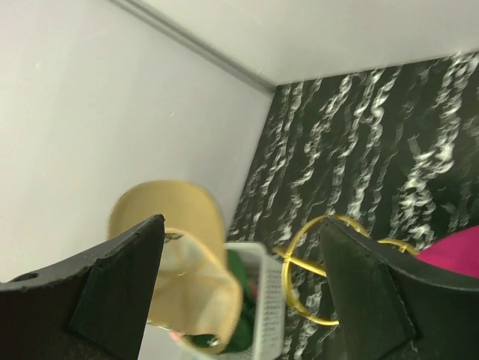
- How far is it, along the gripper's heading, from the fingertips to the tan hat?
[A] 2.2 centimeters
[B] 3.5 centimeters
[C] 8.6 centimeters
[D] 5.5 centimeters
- [C]
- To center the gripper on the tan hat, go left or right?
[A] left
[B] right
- [A]
